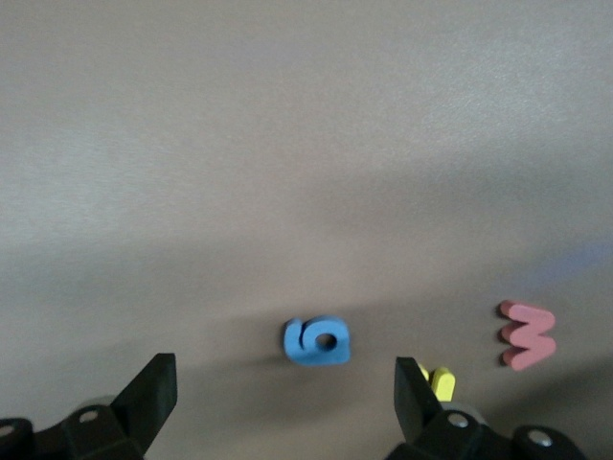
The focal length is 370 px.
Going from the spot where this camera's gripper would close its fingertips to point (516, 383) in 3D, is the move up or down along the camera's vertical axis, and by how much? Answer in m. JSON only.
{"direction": "down", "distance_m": 0.019}

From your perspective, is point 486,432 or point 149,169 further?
point 149,169

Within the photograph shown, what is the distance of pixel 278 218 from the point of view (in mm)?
187

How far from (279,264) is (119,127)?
0.103 m

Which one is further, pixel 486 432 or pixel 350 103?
pixel 350 103

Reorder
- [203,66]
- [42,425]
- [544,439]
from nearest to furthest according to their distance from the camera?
1. [544,439]
2. [203,66]
3. [42,425]

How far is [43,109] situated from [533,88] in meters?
0.239

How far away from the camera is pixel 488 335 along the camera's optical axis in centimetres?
19.7

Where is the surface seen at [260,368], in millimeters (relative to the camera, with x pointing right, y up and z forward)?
(-26, -71, 196)

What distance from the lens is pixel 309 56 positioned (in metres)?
0.177

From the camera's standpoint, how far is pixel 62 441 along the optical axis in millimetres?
101

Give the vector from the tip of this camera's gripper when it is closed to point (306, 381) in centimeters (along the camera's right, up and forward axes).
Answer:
(0.8, -1.7, 3.4)

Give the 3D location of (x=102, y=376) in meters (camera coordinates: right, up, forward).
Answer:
(-0.109, -0.075, 0.195)

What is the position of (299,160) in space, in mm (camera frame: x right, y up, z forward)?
(-5, 36, 183)

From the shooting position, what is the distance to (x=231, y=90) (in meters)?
0.178

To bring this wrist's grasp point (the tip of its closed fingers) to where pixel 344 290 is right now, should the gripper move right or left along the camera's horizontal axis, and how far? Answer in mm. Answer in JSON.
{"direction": "right", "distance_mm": 28}

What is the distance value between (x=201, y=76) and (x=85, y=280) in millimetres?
118

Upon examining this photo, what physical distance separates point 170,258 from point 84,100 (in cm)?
8.6

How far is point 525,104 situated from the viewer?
0.182 meters

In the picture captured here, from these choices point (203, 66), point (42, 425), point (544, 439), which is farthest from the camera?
point (42, 425)

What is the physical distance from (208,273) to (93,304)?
0.203 feet

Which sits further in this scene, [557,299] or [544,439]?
[557,299]

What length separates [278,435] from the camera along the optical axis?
0.201m

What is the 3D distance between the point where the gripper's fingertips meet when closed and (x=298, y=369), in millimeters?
34

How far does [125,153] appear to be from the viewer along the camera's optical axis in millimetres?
181

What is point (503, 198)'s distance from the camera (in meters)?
0.188

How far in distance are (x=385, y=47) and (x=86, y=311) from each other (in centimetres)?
20.0
